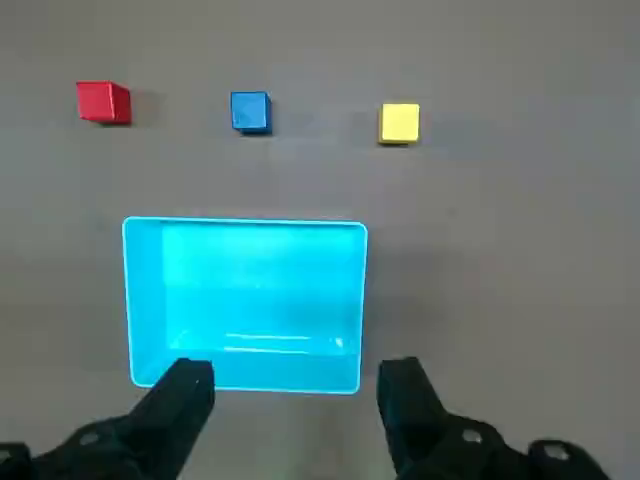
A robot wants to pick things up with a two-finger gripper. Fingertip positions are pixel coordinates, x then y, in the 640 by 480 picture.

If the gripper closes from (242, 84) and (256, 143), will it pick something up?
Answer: Yes

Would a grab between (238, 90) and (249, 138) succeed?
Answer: Yes

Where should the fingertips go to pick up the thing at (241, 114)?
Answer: [[228, 114], [277, 114]]

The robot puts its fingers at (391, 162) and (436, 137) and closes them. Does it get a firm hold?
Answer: No

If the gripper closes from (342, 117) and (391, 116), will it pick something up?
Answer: No

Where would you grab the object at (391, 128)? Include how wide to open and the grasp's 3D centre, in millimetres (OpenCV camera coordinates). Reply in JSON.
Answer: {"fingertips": [[372, 125], [420, 125]], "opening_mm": 68, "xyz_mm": [105, -171, 556]}

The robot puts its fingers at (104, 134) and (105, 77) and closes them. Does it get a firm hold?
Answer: Yes

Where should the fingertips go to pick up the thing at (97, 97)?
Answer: [[106, 76], [111, 135]]

